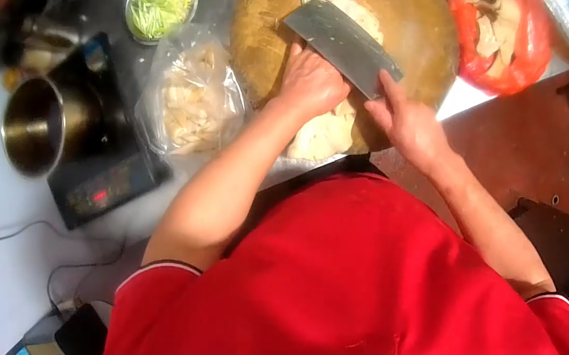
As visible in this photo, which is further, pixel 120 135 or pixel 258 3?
pixel 120 135

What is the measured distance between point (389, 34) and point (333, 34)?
10.9 centimetres

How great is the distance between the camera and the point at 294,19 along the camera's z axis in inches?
17.52

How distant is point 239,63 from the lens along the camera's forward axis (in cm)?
49.8

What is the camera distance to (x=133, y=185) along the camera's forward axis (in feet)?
1.97

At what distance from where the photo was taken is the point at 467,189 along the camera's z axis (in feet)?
1.21

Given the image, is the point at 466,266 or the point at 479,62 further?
the point at 479,62

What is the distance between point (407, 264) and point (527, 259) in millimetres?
225

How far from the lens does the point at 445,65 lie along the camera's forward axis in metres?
0.47

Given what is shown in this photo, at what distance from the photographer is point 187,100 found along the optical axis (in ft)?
1.88

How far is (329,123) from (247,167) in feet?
0.56

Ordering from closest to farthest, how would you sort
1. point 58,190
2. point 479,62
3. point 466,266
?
1. point 466,266
2. point 479,62
3. point 58,190

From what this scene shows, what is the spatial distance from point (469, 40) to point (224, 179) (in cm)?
54.1

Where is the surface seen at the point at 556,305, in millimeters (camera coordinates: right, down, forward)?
(300, 140, 235)

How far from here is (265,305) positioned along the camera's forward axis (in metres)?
0.23

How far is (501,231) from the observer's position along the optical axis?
34.1 centimetres

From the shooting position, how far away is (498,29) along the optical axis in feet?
1.64

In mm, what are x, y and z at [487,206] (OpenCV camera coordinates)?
(268, 36, 360)

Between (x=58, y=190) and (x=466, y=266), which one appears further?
(x=58, y=190)

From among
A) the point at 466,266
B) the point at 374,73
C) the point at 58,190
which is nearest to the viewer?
the point at 466,266

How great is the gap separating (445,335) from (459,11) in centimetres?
60.1

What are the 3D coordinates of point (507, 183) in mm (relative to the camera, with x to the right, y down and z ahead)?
(1217, 26, 1439)

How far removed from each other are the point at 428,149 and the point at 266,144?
0.22 metres
